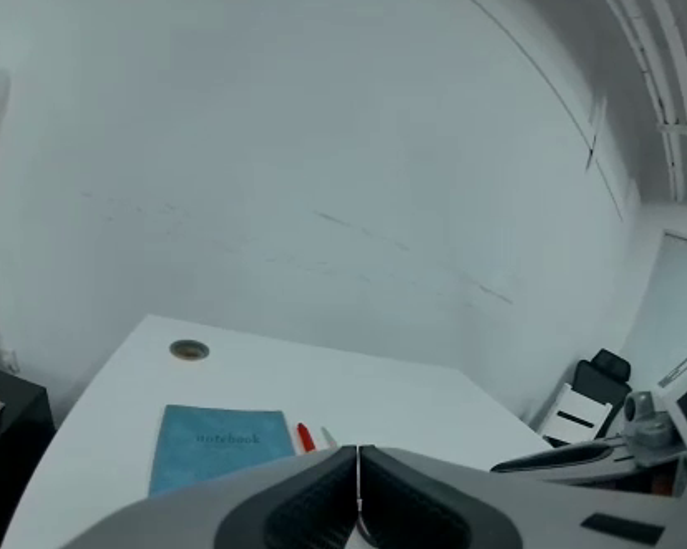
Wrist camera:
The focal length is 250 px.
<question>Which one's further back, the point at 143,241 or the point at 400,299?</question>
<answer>point at 400,299</answer>
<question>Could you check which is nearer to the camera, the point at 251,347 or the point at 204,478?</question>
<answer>point at 204,478</answer>
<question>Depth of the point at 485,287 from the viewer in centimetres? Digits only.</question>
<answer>99.9</answer>
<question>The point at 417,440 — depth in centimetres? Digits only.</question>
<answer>33.9</answer>
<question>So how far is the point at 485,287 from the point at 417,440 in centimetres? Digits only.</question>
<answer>85.4</answer>
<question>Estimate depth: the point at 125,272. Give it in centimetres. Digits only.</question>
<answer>58.5</answer>
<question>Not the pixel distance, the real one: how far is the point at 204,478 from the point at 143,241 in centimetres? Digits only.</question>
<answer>65.4</answer>
